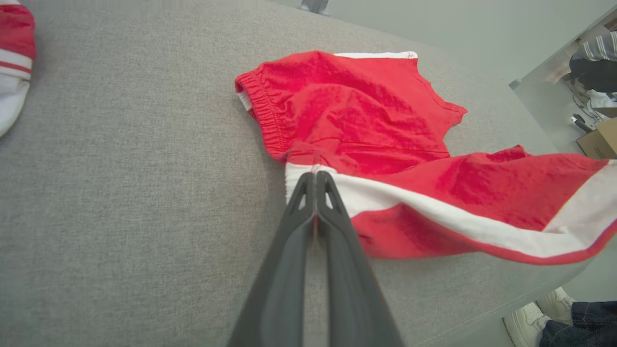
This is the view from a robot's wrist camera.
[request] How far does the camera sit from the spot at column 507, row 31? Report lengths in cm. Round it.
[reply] about 82 cm
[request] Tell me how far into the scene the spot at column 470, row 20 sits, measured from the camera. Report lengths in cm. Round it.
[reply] about 77 cm
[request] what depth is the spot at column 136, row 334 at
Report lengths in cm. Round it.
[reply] about 14 cm
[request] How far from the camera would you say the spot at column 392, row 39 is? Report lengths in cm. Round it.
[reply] about 44 cm
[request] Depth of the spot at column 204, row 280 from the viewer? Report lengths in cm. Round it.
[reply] about 16 cm
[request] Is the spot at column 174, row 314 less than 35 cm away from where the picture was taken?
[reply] yes
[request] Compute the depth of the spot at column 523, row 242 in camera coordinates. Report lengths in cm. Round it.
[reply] about 14 cm
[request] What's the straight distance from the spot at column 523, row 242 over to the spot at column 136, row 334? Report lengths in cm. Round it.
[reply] about 25 cm
